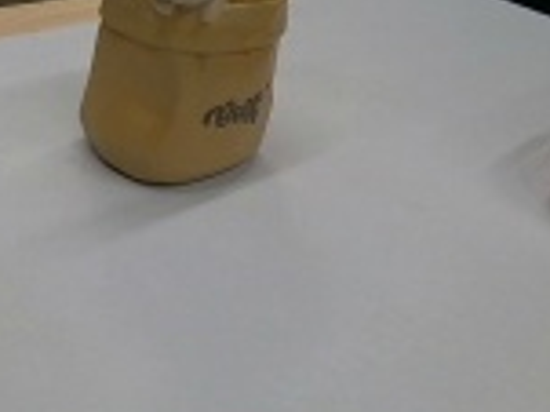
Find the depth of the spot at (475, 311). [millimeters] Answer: 302 millimeters.
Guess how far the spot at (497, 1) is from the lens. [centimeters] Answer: Somewhere near 67.4 centimeters.
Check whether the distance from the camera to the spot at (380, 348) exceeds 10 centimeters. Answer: Yes.
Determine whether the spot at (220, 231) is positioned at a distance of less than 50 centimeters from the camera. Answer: Yes.
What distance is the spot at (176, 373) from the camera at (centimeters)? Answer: Close to 24.3 centimeters.
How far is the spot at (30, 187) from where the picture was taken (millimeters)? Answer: Its depth is about 318 millimeters.
